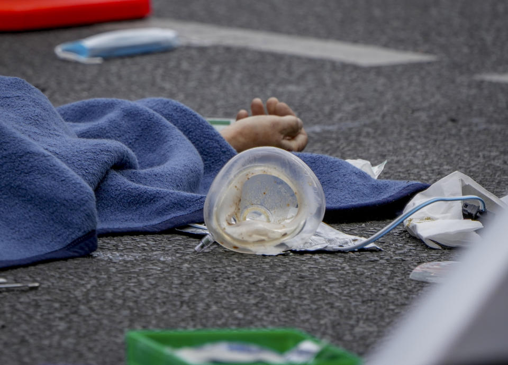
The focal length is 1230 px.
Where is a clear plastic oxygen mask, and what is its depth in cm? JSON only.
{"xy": [263, 203], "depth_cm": 116.6}
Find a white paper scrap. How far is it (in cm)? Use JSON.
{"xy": [368, 166], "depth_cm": 138.7}
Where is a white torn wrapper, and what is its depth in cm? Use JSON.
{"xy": [332, 240], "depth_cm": 116.5}
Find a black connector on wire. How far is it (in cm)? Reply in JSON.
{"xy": [476, 213], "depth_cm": 118.9}
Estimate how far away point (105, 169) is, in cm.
120.0
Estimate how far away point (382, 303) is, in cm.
103.6
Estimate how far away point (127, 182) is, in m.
1.234
